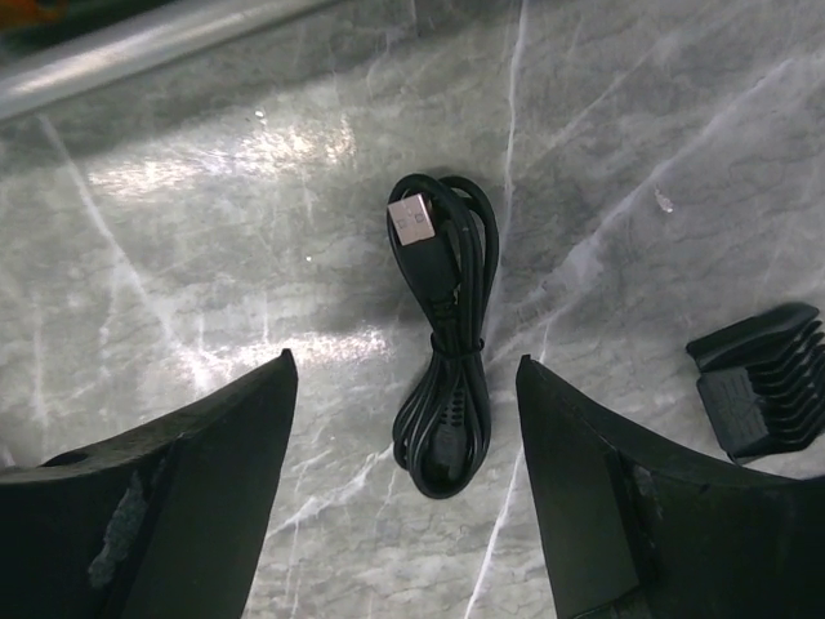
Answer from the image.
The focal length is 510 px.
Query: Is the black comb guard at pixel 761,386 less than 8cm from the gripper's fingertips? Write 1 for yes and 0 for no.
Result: 0
